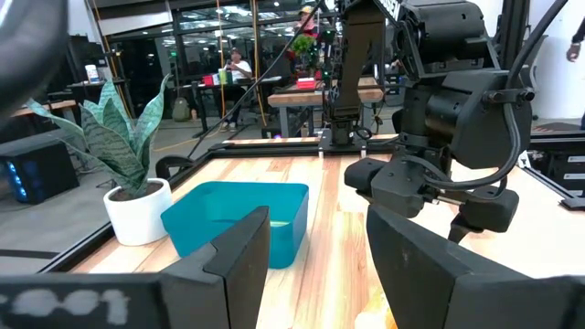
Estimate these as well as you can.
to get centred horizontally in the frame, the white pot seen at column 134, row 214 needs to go right.
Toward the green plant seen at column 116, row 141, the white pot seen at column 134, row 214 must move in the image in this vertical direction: up.
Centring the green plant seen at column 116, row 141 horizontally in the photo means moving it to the right.
